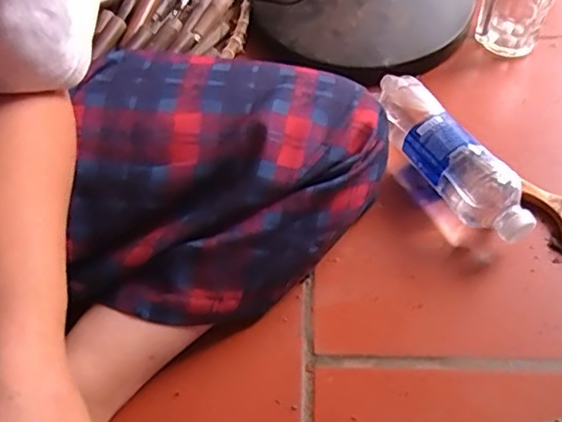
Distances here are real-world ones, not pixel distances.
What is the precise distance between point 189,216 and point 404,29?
1.293 ft

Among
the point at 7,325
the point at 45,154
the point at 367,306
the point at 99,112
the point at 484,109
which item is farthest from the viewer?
the point at 484,109

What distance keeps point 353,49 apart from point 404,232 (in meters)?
0.224

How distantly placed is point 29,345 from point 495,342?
39.6 centimetres

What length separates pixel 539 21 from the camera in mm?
679

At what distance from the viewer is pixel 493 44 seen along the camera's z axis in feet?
2.304

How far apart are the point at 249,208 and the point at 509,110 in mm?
358

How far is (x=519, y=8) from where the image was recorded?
28.97 inches

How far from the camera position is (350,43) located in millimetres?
667

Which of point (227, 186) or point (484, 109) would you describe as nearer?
point (227, 186)

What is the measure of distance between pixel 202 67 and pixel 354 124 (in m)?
0.136

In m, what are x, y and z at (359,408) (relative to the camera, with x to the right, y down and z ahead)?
(0.064, 0.160, 0.480)

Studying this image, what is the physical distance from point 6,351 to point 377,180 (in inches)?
14.63

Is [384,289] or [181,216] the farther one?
[384,289]

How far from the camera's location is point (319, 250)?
50.8 centimetres

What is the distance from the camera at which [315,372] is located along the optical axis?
1.636 ft

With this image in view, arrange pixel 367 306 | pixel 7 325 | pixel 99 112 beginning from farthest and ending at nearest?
pixel 367 306 > pixel 99 112 > pixel 7 325

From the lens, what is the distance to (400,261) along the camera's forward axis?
1.815ft

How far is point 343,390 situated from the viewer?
0.488 meters

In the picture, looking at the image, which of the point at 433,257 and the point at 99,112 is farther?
the point at 433,257

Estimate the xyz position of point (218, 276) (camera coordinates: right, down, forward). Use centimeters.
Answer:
(-5.0, 5.2, 47.0)

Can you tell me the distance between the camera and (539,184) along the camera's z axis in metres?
0.586

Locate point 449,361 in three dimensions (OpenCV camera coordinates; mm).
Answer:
(141, 126, 496)
